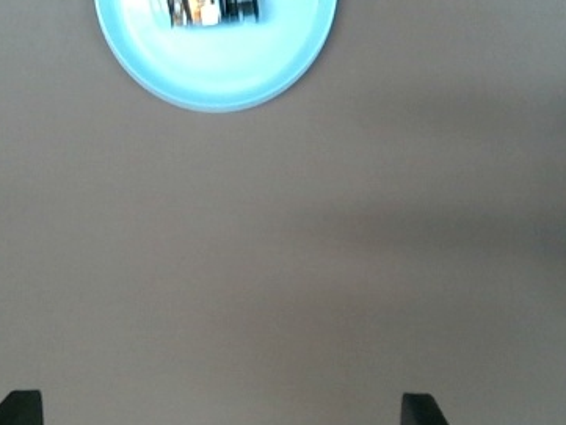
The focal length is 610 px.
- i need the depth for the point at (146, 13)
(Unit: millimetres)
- I'd say 466 millimetres.
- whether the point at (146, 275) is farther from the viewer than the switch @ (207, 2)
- yep
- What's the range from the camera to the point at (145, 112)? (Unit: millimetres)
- It's about 494 millimetres away.
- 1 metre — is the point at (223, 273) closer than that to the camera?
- yep
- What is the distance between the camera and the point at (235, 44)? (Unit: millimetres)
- Roughly 474 millimetres from the viewpoint.
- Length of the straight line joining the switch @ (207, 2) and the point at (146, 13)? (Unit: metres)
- Estimated: 0.060 metres.
